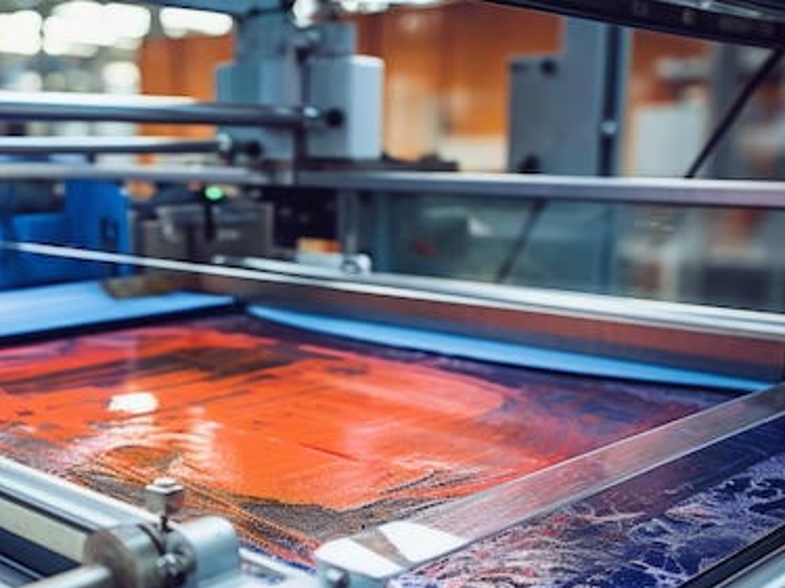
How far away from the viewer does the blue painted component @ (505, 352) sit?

6.4 ft

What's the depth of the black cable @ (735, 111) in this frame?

8.9 ft

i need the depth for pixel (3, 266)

7.9 ft

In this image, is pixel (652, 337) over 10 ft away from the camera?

no

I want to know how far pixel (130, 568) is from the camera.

3.8 ft

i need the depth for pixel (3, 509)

4.3 ft

